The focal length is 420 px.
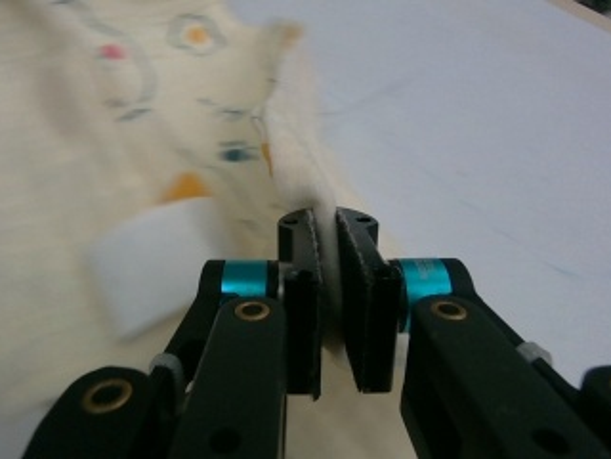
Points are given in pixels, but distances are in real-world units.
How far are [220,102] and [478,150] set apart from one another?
0.125 meters

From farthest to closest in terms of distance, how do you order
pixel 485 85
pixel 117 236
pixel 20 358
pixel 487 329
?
pixel 485 85 → pixel 117 236 → pixel 20 358 → pixel 487 329

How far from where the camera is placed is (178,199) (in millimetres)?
160

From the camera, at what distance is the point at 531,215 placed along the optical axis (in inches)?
7.25

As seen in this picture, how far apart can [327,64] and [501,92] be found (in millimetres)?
96

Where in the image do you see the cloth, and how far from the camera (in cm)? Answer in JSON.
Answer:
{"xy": [69, 192], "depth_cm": 15.7}

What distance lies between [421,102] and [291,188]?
12.9 cm

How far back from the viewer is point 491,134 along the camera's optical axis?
0.211 m

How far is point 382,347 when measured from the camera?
0.078 m

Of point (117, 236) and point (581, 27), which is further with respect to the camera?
point (581, 27)

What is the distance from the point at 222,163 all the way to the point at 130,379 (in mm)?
129

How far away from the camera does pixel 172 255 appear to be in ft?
0.468

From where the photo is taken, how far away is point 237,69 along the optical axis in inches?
8.16

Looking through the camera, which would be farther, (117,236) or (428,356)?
(117,236)

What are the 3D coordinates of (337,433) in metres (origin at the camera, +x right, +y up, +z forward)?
(0.009, -0.060, 0.123)

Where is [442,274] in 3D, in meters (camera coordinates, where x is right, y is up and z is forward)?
(0.026, -0.009, 0.081)

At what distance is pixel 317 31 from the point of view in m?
0.243

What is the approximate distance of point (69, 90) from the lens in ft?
0.615
